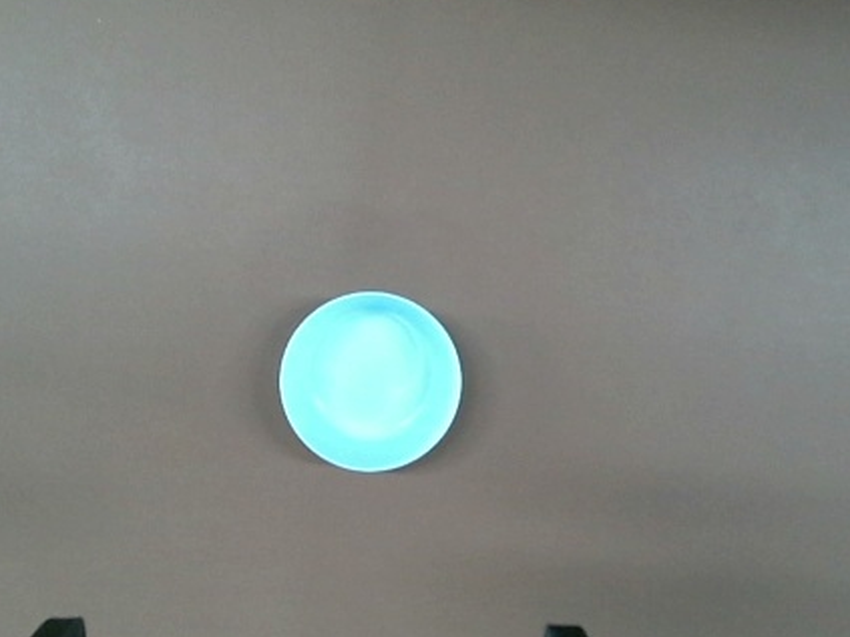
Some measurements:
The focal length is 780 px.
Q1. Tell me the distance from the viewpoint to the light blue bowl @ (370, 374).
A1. 555 millimeters

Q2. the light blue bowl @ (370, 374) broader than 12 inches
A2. No

